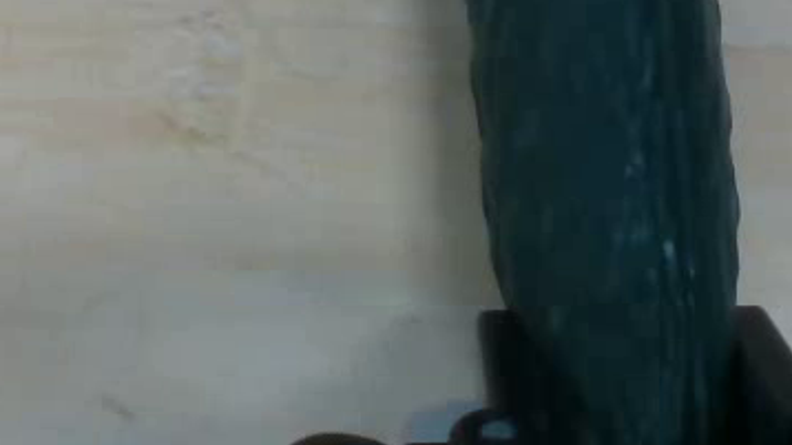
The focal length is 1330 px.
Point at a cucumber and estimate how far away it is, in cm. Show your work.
Position in the image: (600, 78)
Edge pixels: (481, 157), (730, 128)
Size in the image = sqrt((730 - 481)^2 + (157 - 128)^2) = 251 px
Actual size ≈ 3.4 cm
Depth = focal length * actual size / size in the image = 1330 * 3.4 / 251 = 18.0 cm
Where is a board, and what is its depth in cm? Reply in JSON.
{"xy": [36, 145], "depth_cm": 23.3}
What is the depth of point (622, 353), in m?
0.17
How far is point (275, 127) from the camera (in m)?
0.23
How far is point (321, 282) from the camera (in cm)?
22.5
